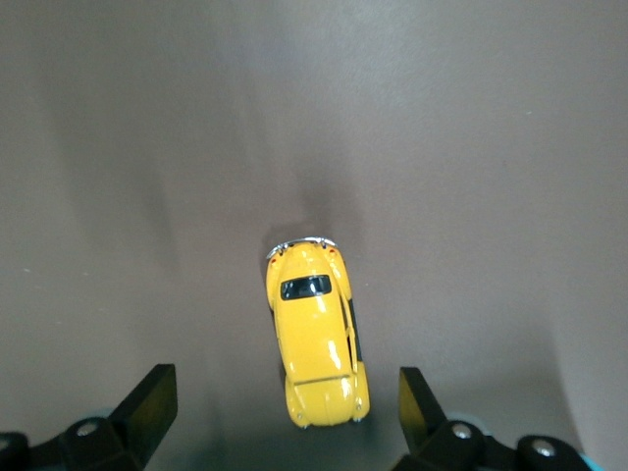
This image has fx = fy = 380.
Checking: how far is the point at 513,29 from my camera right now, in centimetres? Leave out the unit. 21.0
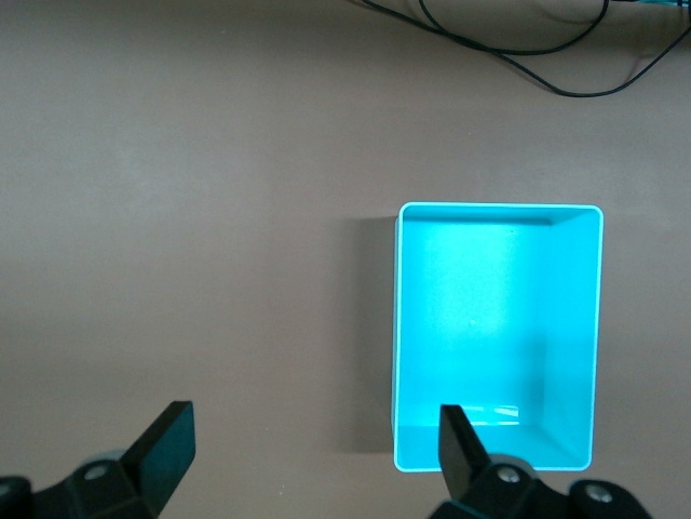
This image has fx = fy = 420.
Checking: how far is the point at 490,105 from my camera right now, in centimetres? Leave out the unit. 58.0
